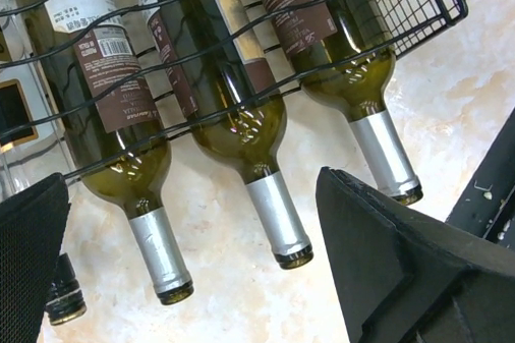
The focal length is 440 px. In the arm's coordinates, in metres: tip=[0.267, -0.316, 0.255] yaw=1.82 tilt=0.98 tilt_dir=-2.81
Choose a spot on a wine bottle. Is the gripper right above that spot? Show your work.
Wine bottle: at (216, 80)
Where the gripper would land: (231, 175)
Error right in the picture ~ -0.007 m
Error up in the picture ~ 0.068 m
Picture right, in the arm's axes = (cos(yaw), sin(yaw)) = (cos(1.82), sin(1.82)) = (-0.247, 0.969)
Picture up, in the arm's axes = (-sin(yaw), cos(yaw)) = (-0.969, -0.247)
Move = error right * picture right + error up * picture up = -0.007 * (-0.247, 0.969) + 0.068 * (-0.969, -0.247) = (-0.064, -0.024) m
Target = tip + move = (0.267, -0.316) + (-0.064, -0.024) = (0.203, -0.340) m
Length of the move = sqrt((-0.064)**2 + (-0.024)**2) = 0.068 m
Lined up (within 0.02 m)? 0.068 >= 0.02, so no
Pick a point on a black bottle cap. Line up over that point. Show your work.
Black bottle cap: at (65, 302)
Where the gripper would land: (231, 175)
Error right in the picture ~ -0.121 m
Error up in the picture ~ -0.094 m
Picture right, in the arm's axes = (cos(yaw), sin(yaw)) = (cos(1.82), sin(1.82)) = (-0.247, 0.969)
Picture up, in the arm's axes = (-sin(yaw), cos(yaw)) = (-0.969, -0.247)
Move = error right * picture right + error up * picture up = -0.121 * (-0.247, 0.969) + (-0.094) * (-0.969, -0.247) = (0.121, -0.094) m
Target = tip + move = (0.267, -0.316) + (0.121, -0.094) = (0.388, -0.410) m
Length of the move = sqrt(0.121**2 + (-0.094)**2) = 0.153 m
Lined up already (within 0.02 m)? 0.153 >= 0.02, so no
